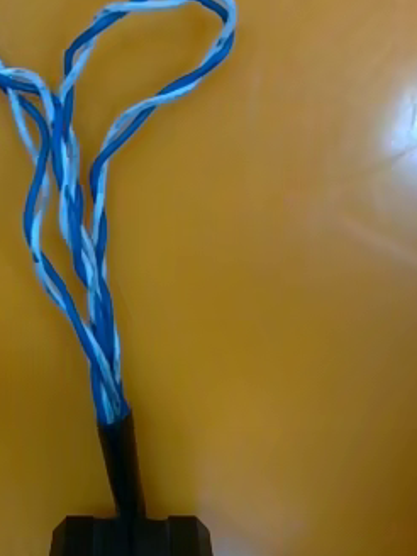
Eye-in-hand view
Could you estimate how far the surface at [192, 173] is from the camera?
about 96 mm
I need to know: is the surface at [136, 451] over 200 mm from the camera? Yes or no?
no
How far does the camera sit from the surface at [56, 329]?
about 100 mm
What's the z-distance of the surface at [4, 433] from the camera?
about 104 mm
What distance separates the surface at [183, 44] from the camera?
about 91 mm
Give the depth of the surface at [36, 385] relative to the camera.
about 102 mm
